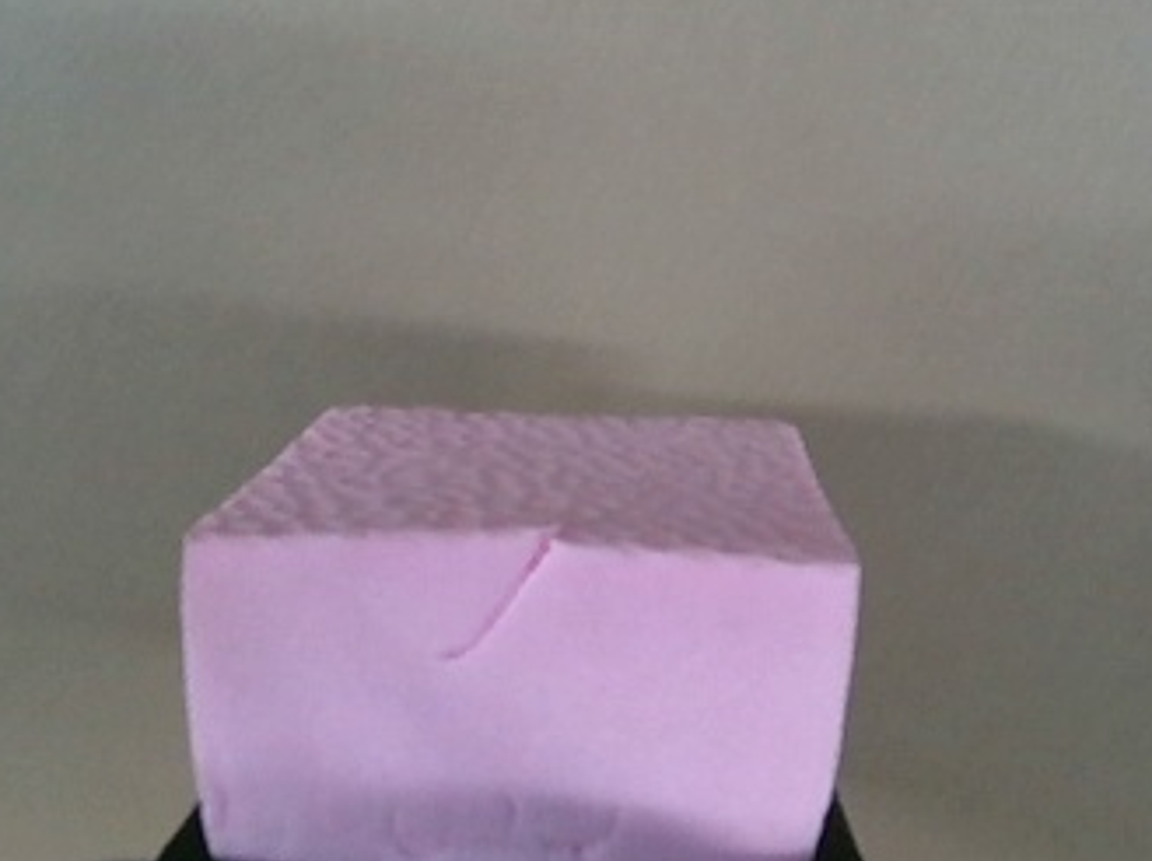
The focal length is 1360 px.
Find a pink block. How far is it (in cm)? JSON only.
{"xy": [516, 663], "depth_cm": 12.1}
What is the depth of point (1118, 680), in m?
0.240
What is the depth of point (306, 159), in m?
0.238
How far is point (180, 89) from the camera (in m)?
0.237
